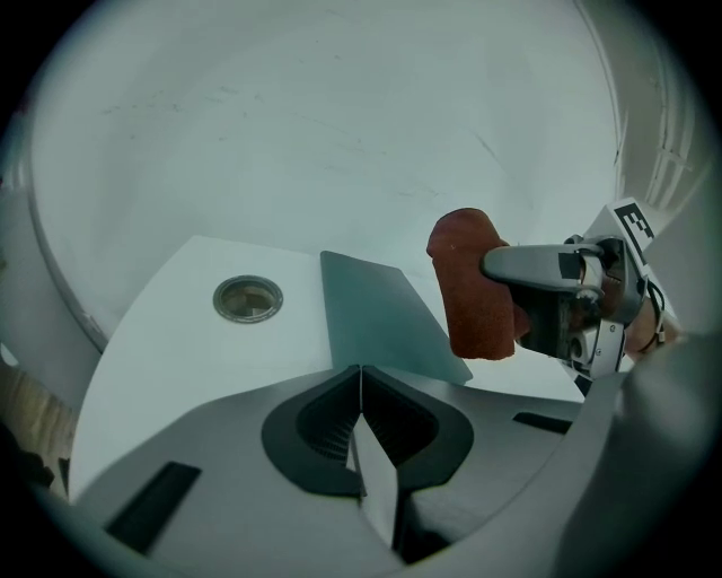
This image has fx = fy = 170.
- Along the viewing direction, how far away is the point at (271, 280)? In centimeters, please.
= 18.7
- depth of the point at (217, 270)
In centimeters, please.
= 16.2
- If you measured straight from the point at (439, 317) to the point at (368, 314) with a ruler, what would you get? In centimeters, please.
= 15.1
